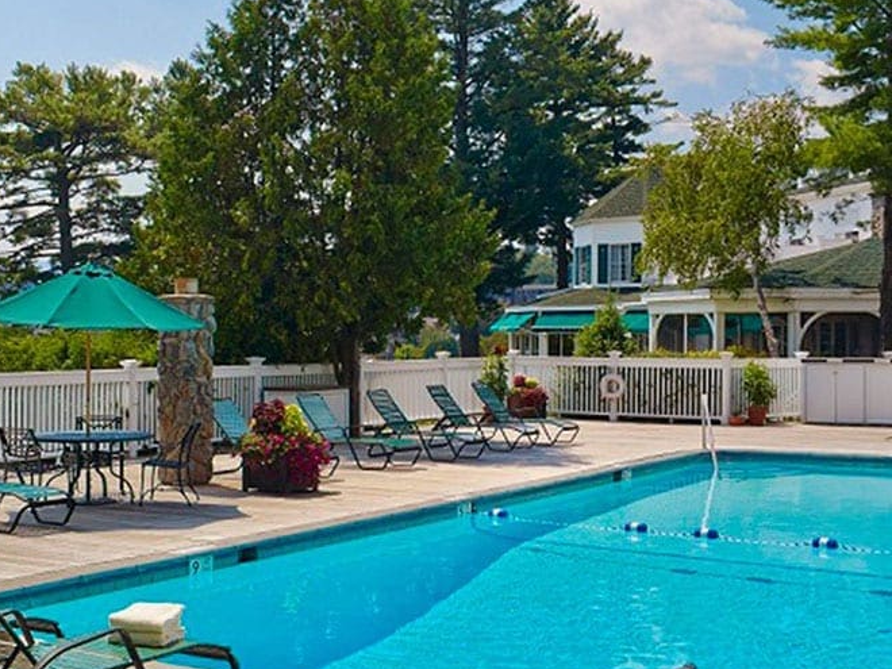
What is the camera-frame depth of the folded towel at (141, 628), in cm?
621.5
